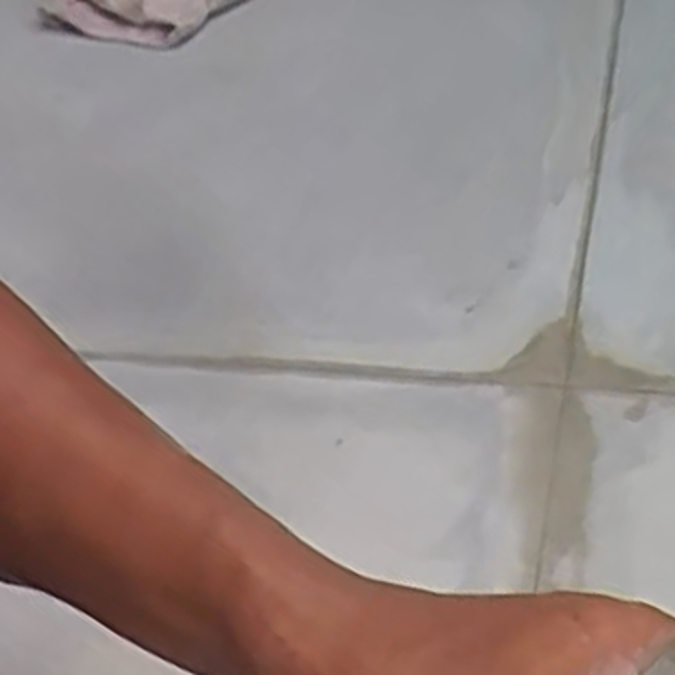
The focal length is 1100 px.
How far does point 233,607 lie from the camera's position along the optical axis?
27.3cm

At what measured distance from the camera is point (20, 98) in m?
0.91

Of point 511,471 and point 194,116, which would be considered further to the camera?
point 194,116

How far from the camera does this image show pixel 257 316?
696 mm

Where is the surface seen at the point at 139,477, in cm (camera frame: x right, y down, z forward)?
(-5.3, 3.8, 30.5)

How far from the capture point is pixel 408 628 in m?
0.25

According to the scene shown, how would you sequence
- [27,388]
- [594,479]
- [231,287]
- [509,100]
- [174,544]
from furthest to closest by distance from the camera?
[509,100], [231,287], [594,479], [27,388], [174,544]

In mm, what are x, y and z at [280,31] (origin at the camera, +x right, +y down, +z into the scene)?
(-45, -254, 979)

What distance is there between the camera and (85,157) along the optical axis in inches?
33.33

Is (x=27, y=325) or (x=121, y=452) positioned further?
(x=27, y=325)

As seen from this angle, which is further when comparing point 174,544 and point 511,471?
point 511,471

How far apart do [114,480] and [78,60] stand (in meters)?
0.73

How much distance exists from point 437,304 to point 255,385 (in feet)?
0.40

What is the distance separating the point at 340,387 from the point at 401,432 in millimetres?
46

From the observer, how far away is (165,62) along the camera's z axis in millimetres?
944

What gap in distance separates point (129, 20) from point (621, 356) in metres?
0.56

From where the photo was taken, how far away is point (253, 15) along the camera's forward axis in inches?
39.46

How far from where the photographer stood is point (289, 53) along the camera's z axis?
3.150 ft

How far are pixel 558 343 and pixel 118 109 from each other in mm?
425

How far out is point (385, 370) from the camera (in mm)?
641

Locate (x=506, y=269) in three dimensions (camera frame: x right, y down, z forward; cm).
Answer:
(10.5, -4.2, 68.8)

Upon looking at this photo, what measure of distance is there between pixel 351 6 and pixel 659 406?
1.763 ft

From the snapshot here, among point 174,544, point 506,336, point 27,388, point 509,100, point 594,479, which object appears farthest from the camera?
point 509,100
